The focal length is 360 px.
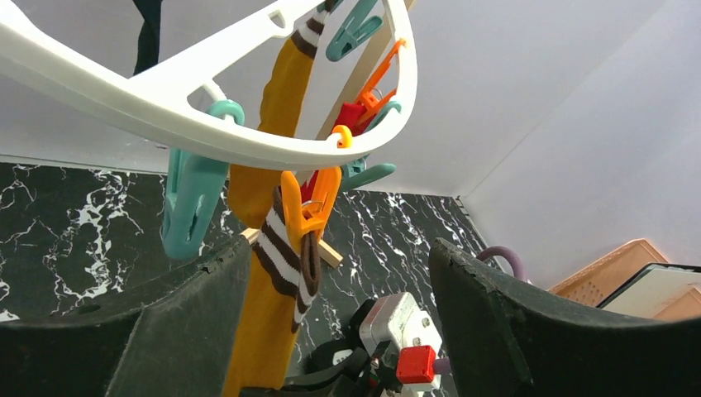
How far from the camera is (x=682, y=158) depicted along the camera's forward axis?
681mm

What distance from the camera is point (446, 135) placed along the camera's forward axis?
0.827 metres

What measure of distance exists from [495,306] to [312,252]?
0.432 feet

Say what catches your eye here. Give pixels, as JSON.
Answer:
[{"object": "orange clip", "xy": [307, 206]}, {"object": "teal clip", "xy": [195, 199]}, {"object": "mustard sock", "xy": [273, 125]}]

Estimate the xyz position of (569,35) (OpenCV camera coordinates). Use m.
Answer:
(0.457, -0.339, 0.716)

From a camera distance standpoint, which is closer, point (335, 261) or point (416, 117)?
point (335, 261)

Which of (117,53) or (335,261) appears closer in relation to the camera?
(117,53)

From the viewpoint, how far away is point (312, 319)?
1.799 feet

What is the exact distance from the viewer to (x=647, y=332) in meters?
0.043

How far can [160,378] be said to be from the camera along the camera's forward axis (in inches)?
3.01

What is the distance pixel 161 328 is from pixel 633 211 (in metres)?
0.923

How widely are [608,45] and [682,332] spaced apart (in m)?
0.984

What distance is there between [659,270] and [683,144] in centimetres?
31.6

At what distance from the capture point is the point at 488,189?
3.351 ft

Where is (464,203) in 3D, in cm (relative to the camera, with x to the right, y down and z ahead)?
(36.7, 0.3, 108.4)

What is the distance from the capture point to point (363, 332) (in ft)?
0.716

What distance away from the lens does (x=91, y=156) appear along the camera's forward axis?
54.3 cm

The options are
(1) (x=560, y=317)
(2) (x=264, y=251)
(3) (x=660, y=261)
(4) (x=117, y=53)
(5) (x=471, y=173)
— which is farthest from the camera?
(5) (x=471, y=173)
